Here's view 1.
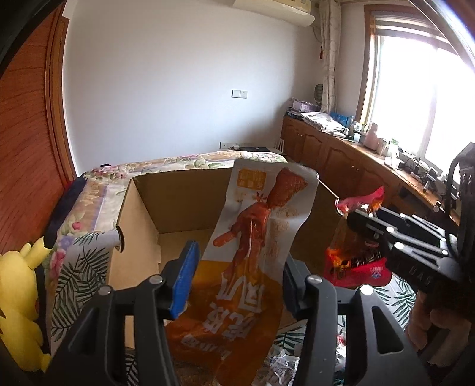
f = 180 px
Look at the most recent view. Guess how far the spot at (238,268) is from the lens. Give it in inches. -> 4.0 in
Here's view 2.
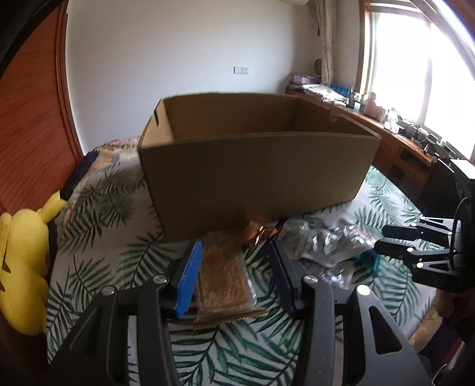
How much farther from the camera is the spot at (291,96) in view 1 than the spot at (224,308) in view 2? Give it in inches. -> 68.4 in
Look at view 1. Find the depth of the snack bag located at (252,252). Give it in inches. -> 4.1 in
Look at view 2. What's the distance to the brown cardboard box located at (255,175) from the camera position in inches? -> 6.6 in
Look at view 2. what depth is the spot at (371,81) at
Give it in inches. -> 47.4 in
